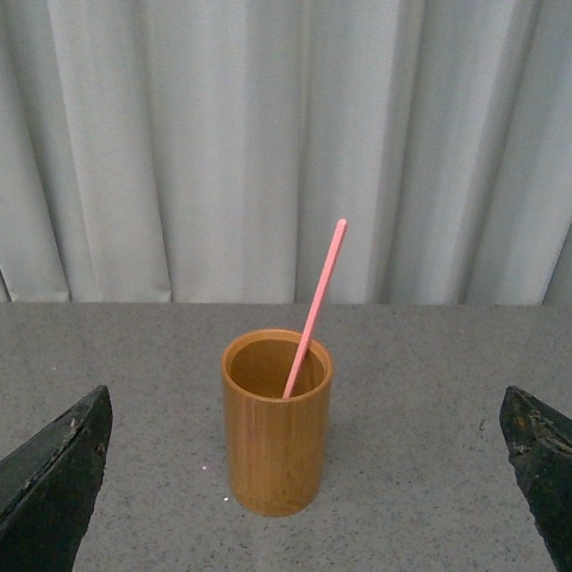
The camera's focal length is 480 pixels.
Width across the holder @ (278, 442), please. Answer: Roughly 7.5 centimeters.
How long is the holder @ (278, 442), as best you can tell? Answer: I make the holder @ (278, 442) about 14.8 centimeters.
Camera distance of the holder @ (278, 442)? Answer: The camera is 33.7 centimeters from the holder @ (278, 442).
